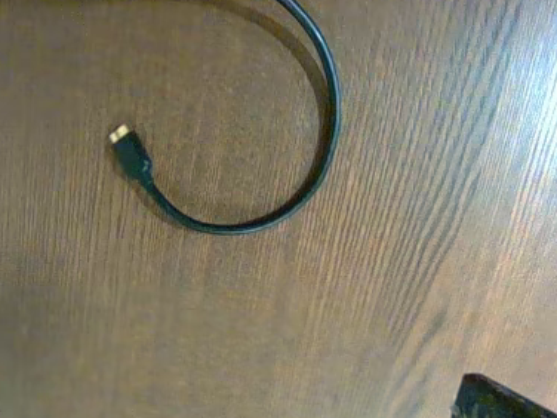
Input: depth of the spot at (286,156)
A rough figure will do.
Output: Around 26 cm.
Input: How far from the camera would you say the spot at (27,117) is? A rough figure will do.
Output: Around 26 cm.
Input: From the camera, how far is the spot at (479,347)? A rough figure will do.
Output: Around 28 cm.
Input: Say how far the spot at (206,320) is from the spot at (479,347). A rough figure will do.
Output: Around 15 cm.
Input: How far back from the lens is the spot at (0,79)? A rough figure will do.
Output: Around 26 cm.
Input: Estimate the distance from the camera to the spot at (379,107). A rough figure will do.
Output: Around 26 cm.
